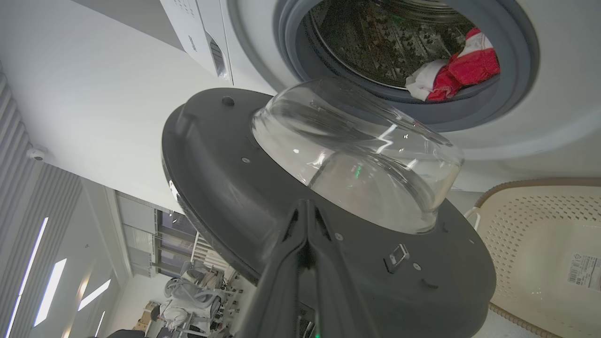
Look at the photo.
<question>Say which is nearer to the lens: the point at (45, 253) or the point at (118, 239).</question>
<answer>The point at (45, 253) is in front.</answer>
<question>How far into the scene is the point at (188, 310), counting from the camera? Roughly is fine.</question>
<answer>Its depth is about 2.8 metres.</answer>
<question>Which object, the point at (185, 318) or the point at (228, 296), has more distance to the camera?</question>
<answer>Farther: the point at (228, 296)</answer>
